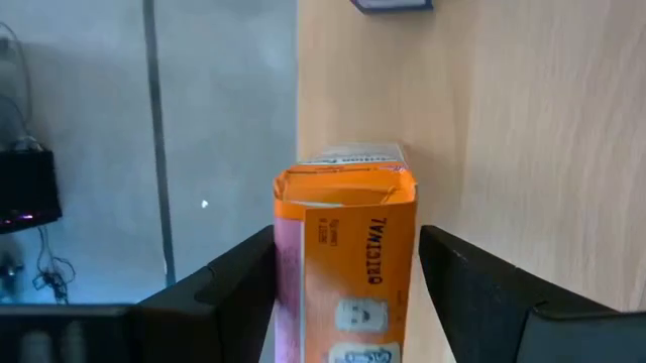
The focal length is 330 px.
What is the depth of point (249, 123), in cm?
145.6
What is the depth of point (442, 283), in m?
0.090
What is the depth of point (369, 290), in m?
0.081
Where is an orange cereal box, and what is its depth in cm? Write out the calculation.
Pixel: (348, 272)
Opposite edges: (277, 253), (411, 253)
Size in the image = 411 - 277 = 134 px
True size: about 3.5 cm
Distance from the camera = focal length * true size / size in the image = 330 * 3.5 / 134 = 8.6 cm
